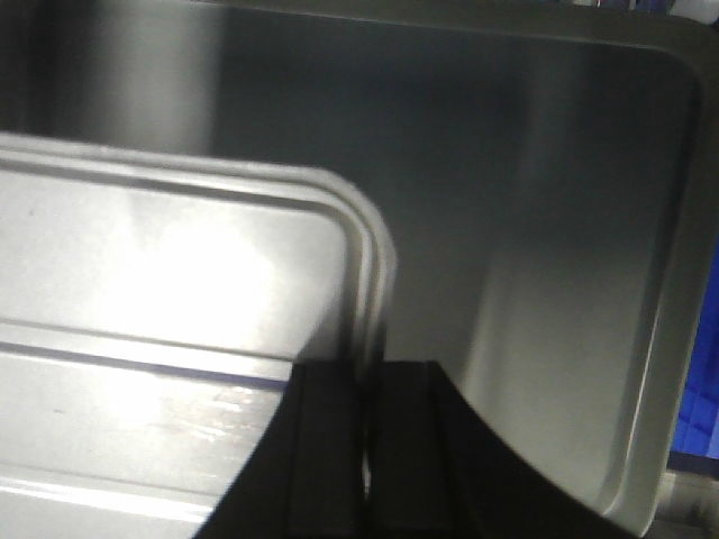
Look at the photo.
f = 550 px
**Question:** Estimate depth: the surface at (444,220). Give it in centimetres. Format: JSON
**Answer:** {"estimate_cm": 26.3}

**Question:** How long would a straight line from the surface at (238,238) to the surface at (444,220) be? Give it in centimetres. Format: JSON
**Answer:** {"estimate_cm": 15.8}

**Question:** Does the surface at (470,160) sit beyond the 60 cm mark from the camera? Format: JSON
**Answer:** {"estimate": false}

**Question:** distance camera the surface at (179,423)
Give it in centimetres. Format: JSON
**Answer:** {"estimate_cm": 13.4}

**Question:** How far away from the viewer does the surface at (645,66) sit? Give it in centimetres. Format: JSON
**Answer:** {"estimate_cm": 25.0}

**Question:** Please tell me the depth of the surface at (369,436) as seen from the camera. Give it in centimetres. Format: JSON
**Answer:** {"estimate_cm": 9.3}

